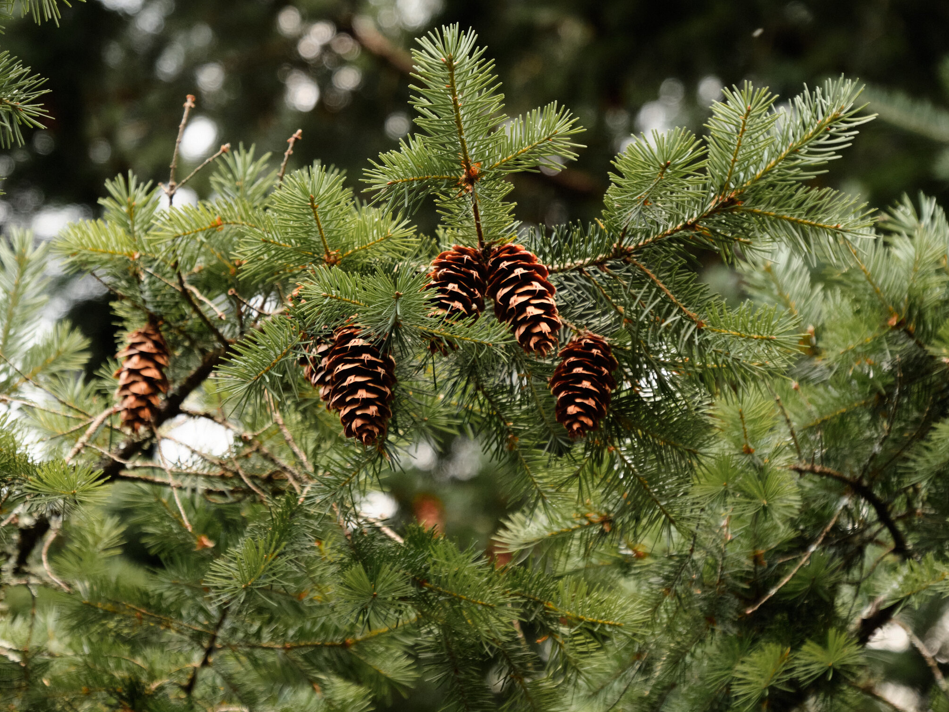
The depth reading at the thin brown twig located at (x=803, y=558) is 62.2 centimetres.
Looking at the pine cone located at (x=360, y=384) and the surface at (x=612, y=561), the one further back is the surface at (x=612, y=561).
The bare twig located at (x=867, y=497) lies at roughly 63.8 centimetres from the camera.
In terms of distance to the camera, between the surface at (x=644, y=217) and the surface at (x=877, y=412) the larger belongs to the surface at (x=877, y=412).
